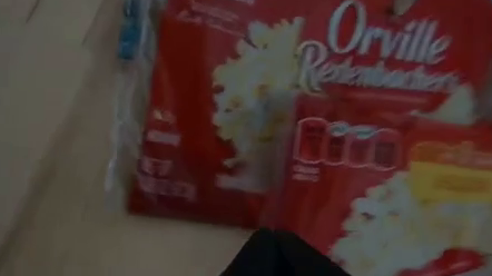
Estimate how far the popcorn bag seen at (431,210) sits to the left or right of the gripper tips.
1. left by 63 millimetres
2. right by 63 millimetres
2
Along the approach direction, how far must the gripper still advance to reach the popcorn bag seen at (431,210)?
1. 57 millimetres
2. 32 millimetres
2
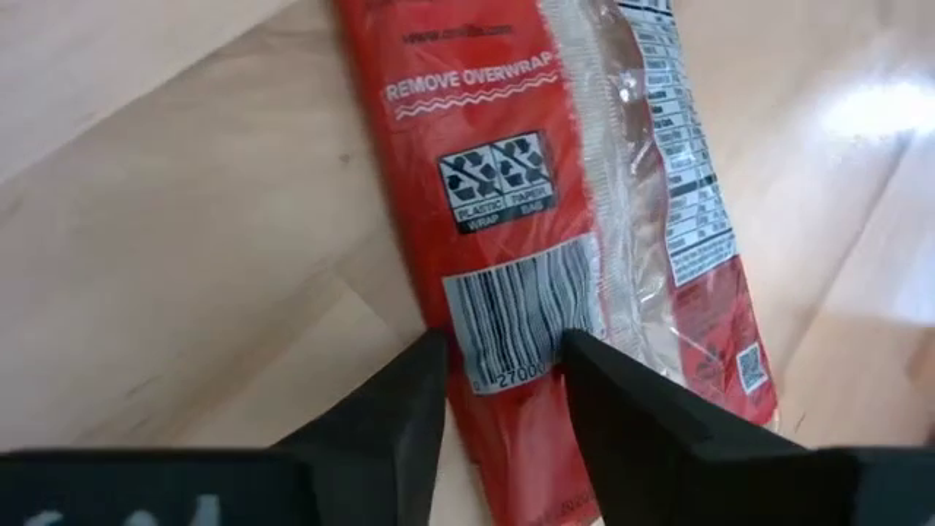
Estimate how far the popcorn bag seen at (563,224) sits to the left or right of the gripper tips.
right by 11 millimetres
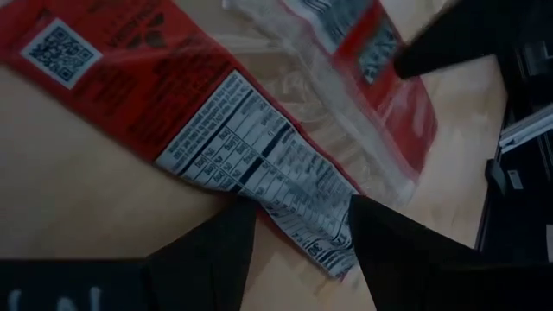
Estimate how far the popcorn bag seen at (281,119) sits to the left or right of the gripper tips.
left by 9 millimetres
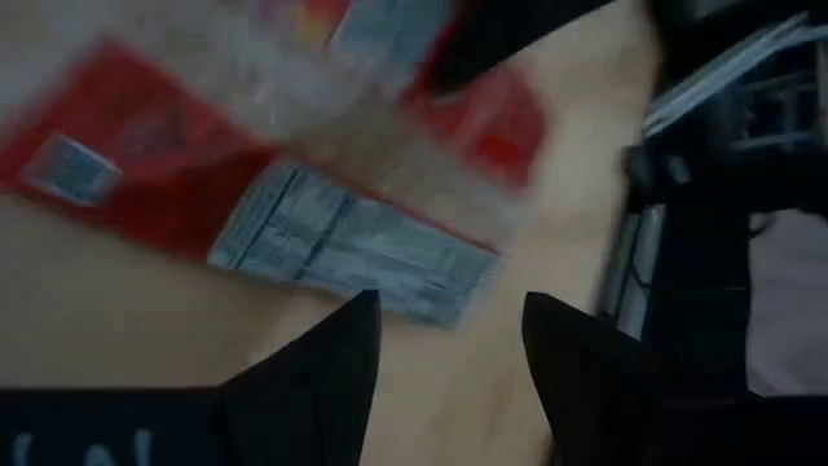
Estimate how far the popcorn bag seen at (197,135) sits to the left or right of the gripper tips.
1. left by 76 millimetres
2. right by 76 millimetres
1
